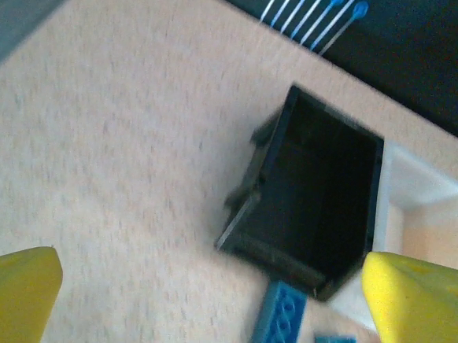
Measuring the blue brick at <281, 315>'s sideways offset from the gripper along the camera's right-to-left axis, is it positive or negative? negative
Mirror this picture across its vertical midline: is the black bin at <316, 193> now right or left of centre? left
